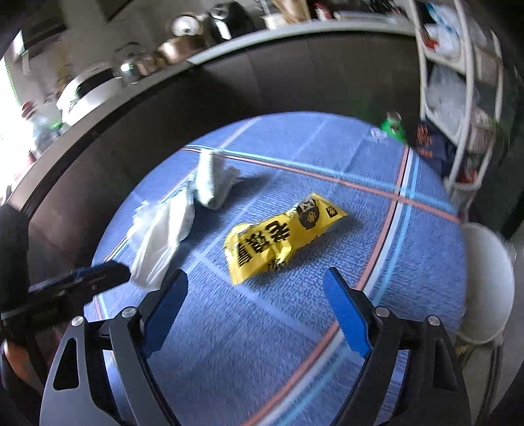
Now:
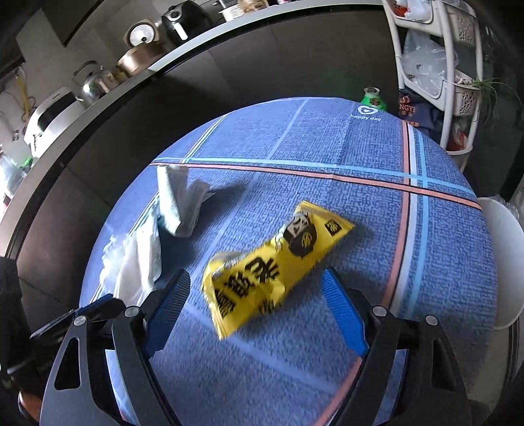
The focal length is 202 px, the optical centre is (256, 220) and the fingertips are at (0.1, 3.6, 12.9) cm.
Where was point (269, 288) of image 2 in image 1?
[279, 248]
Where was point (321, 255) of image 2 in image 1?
[321, 232]
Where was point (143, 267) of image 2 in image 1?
[172, 228]
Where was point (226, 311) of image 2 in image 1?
[243, 261]
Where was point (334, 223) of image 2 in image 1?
[333, 209]
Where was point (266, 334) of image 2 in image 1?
[270, 286]
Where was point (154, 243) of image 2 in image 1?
[186, 210]
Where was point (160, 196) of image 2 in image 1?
[198, 174]
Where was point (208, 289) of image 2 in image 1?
[231, 245]
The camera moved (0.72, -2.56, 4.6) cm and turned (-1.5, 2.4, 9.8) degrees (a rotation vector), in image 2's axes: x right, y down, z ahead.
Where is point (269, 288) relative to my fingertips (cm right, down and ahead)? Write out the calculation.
Match in image 1: (279, 248)
Lens distortion: small
With the camera's turn undone = (279, 248) rotated by (1.5, -2.4, -9.8) degrees = (274, 239)
Parallax in y = 239 - 288 = -49 px
Pixels from centre = 239 - 220 = 19 px
Depth = (focal length * move down - pixels from centre * move ahead) / parallax = (202 * (-2.56) - 19 * 4.6) / (-49) = (-517.12 - 87.4) / (-49) = -604.52 / (-49) = 12.3 cm
Right of the camera: about 0.8 cm
Down from the camera: about 4.3 cm
Offset = (right, down, depth) - fingertips = (0.8, 4.3, 12.3) - (0.1, 3.6, 12.9) = (0.7, 0.7, -0.6) cm
Between the fingers? yes
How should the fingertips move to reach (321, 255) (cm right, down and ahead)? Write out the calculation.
Match in image 1: (321, 232)
Lens distortion: small
With the camera's turn undone = (321, 232) rotated by (1.5, -2.4, -9.8) degrees = (312, 216)
Parallax in y = 216 - 255 = -39 px
Pixels from centre = 216 - 220 = -4 px
Depth = (focal length * move down - pixels from centre * move ahead) / parallax = (202 * (-2.56) - (-4) * 4.6) / (-39) = (-517.12 - (-18.4)) / (-39) = -498.72 / (-39) = 12.8 cm
Right of the camera: about 4.3 cm
Down from the camera: about 2.3 cm
Offset = (right, down, depth) - fingertips = (4.3, 2.3, 12.8) - (0.1, 3.6, 12.9) = (4.2, -1.3, -0.1) cm
Between the fingers? maybe
